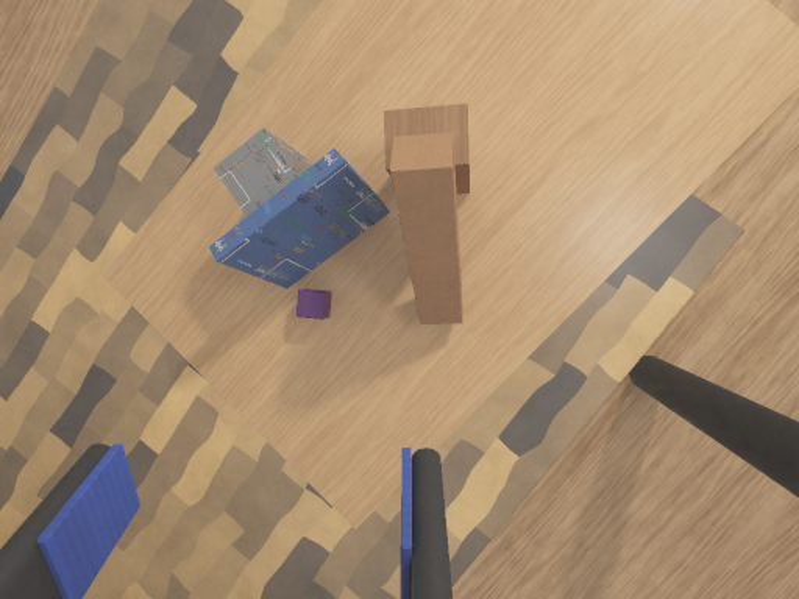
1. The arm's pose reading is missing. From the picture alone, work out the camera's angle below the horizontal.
81°
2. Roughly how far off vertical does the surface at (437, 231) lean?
37°
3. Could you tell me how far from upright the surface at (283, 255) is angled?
16°
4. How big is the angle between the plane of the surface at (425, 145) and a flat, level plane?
37°
